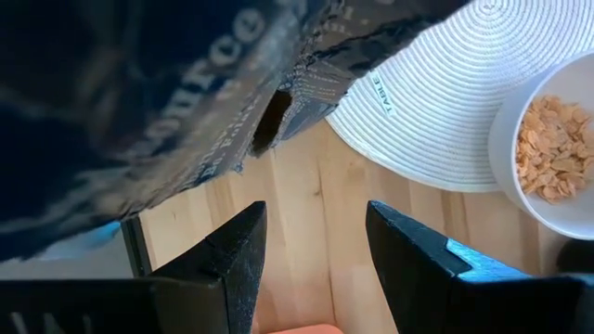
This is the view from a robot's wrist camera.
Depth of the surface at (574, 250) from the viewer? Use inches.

Around 11.7 inches.

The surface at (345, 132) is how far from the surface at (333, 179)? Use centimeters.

~4.8 centimeters

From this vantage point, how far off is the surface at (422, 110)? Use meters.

Close to 0.294 meters.

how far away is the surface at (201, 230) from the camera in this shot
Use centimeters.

It's roughly 30.4 centimeters from the lens.

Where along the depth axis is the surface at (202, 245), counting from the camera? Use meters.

About 0.072 meters from the camera.

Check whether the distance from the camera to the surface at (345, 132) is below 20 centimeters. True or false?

False.

